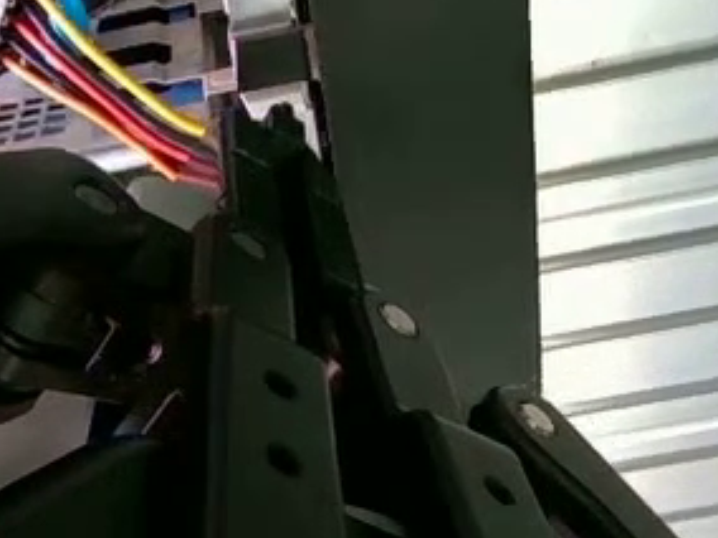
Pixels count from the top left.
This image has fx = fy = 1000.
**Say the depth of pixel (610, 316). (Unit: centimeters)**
43.9 centimeters.

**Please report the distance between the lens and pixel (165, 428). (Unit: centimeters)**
9.3 centimeters.

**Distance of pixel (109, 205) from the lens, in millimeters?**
114 millimeters.

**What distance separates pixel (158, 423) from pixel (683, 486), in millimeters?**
446 millimeters.

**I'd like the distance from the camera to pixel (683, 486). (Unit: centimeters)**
49.9 centimeters.

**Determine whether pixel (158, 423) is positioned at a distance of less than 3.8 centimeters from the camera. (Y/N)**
N.

